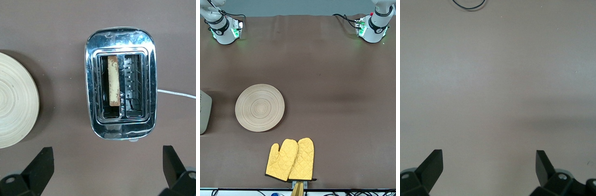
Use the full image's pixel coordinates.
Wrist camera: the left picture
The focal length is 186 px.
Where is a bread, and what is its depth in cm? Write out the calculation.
Pixel: (114, 86)
Endpoints: (112, 55), (114, 106)
Size in pixels = √((114 − 112)² + (106 − 55)²) = 51 px
True size ≈ 10.8 cm
Distance = focal length × true size / size in pixels = 186 × 10.8 / 51 = 39.4 cm
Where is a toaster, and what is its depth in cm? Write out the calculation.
Pixel: (121, 62)
Endpoints: (119, 27), (123, 139)
Size in pixels = √((123 − 119)² + (139 − 27)²) = 112 px
True size ≈ 24.7 cm
Distance = focal length × true size / size in pixels = 186 × 24.7 / 112 = 41.0 cm
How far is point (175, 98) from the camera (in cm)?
59.5
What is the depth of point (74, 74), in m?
0.576
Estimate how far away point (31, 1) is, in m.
0.538
